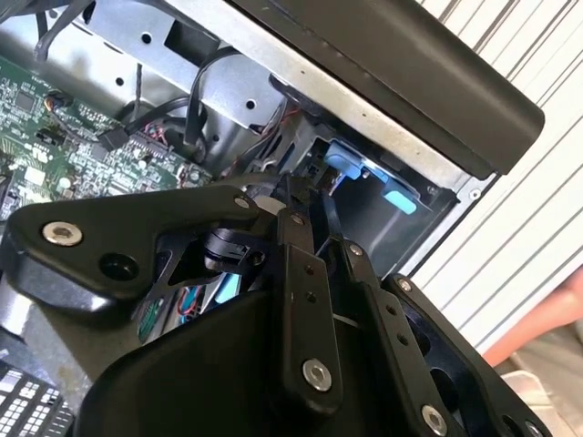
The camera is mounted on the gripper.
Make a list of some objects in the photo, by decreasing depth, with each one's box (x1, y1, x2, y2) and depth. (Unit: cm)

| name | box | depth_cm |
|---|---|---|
| green circuit board | [0, 57, 210, 220] | 28.0 |
| black cable | [48, 111, 100, 145] | 26.8 |
| black cable | [124, 97, 189, 135] | 26.5 |
| black cable | [184, 46, 240, 147] | 20.9 |
| black cable | [220, 99, 289, 177] | 20.5 |
| blue plastic latch | [383, 179, 417, 215] | 16.0 |
| black cable | [36, 12, 48, 39] | 15.6 |
| blue plastic latch | [324, 141, 363, 180] | 15.3 |
| black cable | [34, 0, 94, 63] | 13.8 |

